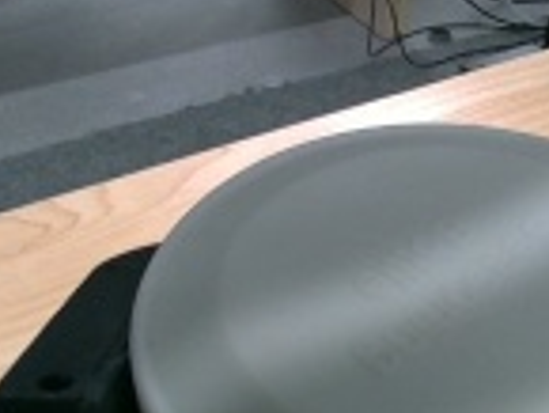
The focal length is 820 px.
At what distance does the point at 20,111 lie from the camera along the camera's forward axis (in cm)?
158.2

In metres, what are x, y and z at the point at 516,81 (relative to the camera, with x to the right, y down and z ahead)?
(0.124, -0.063, 0.412)

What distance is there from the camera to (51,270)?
1.032 feet

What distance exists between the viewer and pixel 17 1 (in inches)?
77.41

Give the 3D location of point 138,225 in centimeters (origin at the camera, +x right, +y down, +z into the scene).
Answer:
(-5.4, 0.8, 33.4)

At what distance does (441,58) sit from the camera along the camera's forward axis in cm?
174.8

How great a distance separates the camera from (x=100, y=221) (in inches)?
13.23

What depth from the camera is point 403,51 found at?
178.5 centimetres

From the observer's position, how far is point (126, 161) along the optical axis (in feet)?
4.78

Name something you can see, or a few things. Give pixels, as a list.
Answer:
- white cap (452,365)

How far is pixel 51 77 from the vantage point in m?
1.69
